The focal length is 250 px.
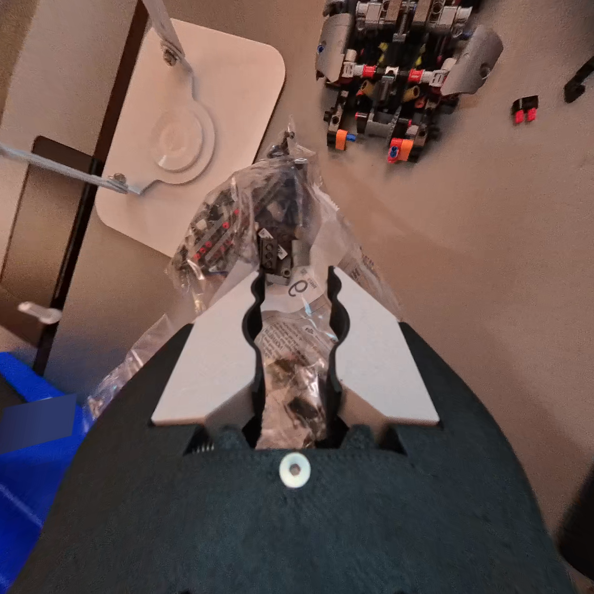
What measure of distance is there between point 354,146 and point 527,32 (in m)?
0.15

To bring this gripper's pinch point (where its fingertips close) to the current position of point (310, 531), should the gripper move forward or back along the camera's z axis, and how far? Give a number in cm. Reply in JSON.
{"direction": "back", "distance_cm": 11.0}

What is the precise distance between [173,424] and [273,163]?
0.665 feet

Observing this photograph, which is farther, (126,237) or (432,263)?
(126,237)

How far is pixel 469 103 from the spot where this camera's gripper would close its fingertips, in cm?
21.0

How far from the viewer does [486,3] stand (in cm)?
20.0

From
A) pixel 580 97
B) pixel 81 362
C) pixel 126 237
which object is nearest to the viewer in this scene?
pixel 580 97

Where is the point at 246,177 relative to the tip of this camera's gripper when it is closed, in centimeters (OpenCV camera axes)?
(-4.2, -8.3, 5.2)

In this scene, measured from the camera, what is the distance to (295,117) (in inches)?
9.38

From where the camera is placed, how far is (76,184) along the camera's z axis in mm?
299

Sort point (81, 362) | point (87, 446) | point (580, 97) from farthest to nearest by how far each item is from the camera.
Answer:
1. point (81, 362)
2. point (580, 97)
3. point (87, 446)

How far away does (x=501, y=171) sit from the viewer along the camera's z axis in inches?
8.00

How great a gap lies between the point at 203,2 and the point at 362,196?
0.26 meters

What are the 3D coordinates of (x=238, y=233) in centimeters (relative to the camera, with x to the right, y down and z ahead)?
(-5.0, -5.5, 21.6)

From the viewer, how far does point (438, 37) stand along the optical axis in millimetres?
183

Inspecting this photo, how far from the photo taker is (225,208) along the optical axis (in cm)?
21.7

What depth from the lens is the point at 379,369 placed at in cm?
7.5

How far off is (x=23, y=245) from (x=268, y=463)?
453 millimetres

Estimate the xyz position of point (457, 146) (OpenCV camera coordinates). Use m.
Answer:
(0.135, -0.126, 0.209)

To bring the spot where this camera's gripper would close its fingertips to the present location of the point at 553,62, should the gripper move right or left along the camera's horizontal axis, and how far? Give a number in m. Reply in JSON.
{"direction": "right", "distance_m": 0.198}

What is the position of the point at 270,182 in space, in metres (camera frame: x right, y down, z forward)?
(-0.021, -0.093, 0.201)

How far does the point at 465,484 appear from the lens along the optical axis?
0.165ft

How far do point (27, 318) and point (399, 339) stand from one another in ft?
1.50

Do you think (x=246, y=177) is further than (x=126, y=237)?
No

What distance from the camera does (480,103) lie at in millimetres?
204

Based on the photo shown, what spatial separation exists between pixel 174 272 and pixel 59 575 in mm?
252
